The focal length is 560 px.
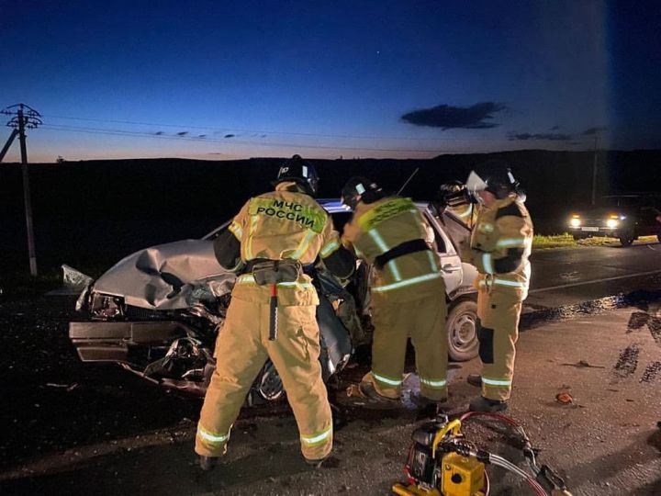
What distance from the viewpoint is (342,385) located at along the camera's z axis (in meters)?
4.95

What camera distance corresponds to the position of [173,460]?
11.7ft

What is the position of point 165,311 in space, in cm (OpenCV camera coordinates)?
(-124, 48, 422)

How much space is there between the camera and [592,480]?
3377 millimetres

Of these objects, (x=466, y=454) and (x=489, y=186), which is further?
(x=489, y=186)

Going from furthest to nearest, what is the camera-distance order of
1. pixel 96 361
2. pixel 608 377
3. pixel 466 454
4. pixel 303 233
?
pixel 608 377, pixel 96 361, pixel 303 233, pixel 466 454

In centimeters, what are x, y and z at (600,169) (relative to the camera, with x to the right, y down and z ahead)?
(1979, -575, 4109)

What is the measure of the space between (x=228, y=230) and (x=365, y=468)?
171 cm

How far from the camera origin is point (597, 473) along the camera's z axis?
3463mm

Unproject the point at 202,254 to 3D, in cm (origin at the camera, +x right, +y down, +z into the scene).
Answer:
(-102, 6, 448)

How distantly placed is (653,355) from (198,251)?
485cm

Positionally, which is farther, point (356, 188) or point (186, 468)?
point (356, 188)

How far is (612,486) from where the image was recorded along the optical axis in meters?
3.31

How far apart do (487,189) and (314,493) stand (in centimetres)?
262

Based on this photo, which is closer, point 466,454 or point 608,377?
point 466,454

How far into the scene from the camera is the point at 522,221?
4238mm

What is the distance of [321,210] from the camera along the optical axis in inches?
137

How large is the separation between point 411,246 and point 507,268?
29.9 inches

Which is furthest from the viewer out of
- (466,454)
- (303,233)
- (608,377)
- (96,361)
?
(608,377)

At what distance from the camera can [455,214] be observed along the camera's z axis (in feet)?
18.3

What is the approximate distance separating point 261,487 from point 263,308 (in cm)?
104

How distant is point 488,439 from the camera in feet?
12.8

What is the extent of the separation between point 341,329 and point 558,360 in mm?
2908
